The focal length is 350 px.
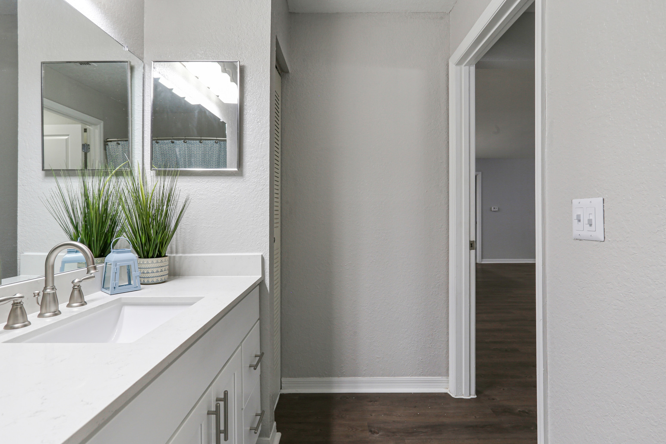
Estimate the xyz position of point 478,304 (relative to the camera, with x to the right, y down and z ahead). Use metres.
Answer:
(1.80, 1.02, 4.31)

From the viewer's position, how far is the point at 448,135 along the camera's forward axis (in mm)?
2183

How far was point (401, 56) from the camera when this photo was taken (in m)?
2.19

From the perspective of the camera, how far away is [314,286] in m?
2.21

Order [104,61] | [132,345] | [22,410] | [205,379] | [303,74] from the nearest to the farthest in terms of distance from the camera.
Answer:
[22,410] → [132,345] → [205,379] → [104,61] → [303,74]

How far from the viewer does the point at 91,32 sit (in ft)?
4.43

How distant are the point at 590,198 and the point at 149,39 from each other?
1873 mm

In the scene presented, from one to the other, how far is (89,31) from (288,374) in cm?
202

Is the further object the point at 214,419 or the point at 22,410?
the point at 214,419

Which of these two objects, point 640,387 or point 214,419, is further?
point 214,419

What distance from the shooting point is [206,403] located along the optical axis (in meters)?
0.96

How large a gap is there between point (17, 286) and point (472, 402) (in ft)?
7.28

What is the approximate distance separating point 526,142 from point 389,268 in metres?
5.62

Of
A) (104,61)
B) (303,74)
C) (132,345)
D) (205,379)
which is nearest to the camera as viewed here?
(132,345)

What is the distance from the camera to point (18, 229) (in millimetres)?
1028

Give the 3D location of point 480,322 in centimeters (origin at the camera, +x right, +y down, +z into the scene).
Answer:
(152, 103, 361)

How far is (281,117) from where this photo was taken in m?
2.16

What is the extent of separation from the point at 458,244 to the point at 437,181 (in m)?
0.41

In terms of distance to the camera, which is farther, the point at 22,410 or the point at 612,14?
the point at 612,14

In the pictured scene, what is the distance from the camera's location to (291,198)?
7.21ft

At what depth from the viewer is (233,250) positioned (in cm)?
164

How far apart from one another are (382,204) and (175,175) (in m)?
1.19

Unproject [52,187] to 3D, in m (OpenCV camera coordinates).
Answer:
(-0.92, -0.11, 1.16)
